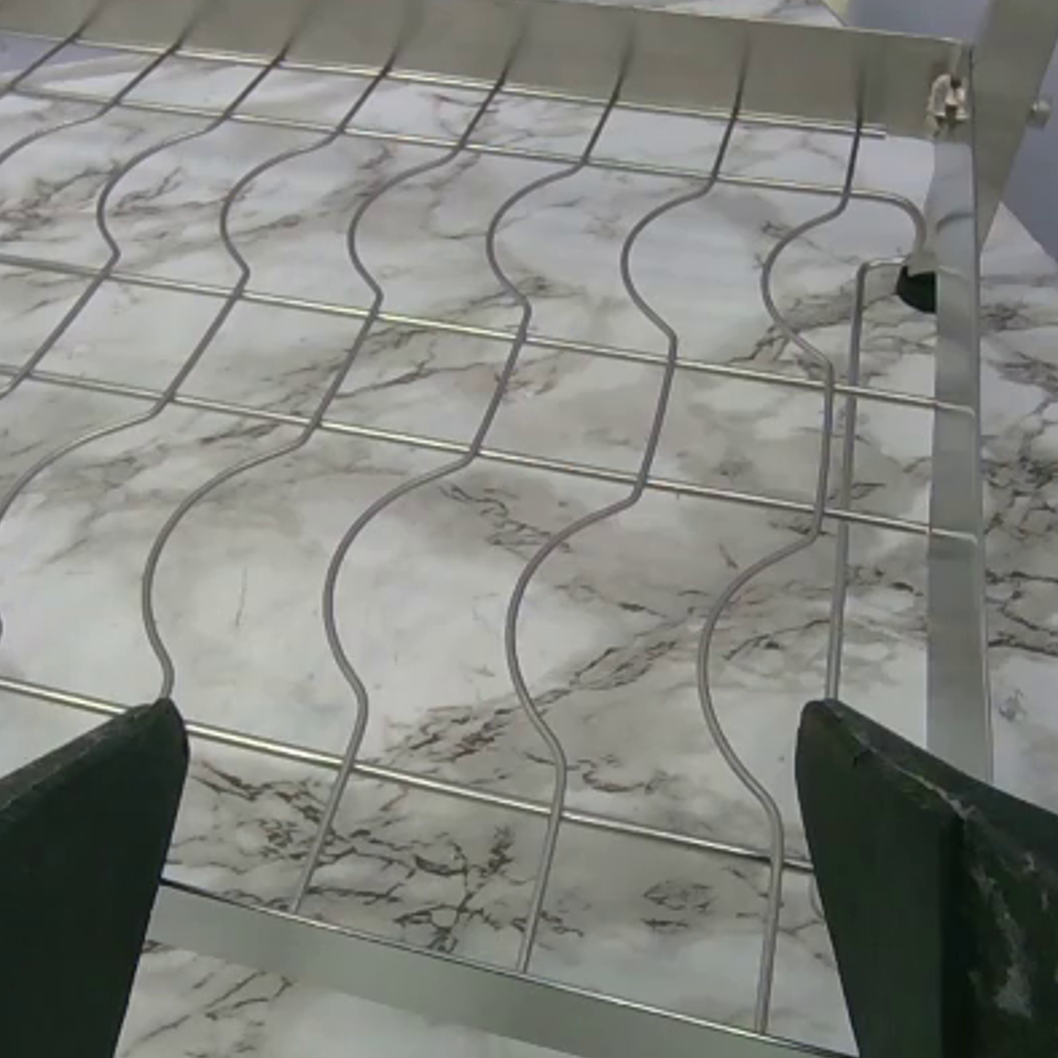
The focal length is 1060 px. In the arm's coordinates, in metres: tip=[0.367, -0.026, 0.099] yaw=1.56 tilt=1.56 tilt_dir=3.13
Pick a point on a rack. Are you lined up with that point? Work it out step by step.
Rack: at (221, 87)
Going straight down, the gripper lands at: (504, 960)
Offset right in the image ≈ -0.121 m
Offset up in the image ≈ 0.362 m
Image right, in the arm's axes = (cos(yaw), sin(yaw)) = (cos(1.56), sin(1.56)) = (0.011, 1.000)
Image up, in the arm's axes = (-sin(yaw), cos(yaw)) = (-1.000, 0.011)
Move = offset right × image right + offset up × image up = -0.121 × (0.011, 1.000) + 0.362 × (-1.000, 0.011) = (-0.363, -0.117) m
Target = tip + move = (0.367, -0.026) + (-0.363, -0.117) = (0.004, -0.143) m
Length of the move = √((-0.363)² + (-0.117)²) = 0.381 m
Lined up (within 0.02 m)? 0.381 ≥ 0.02, so no
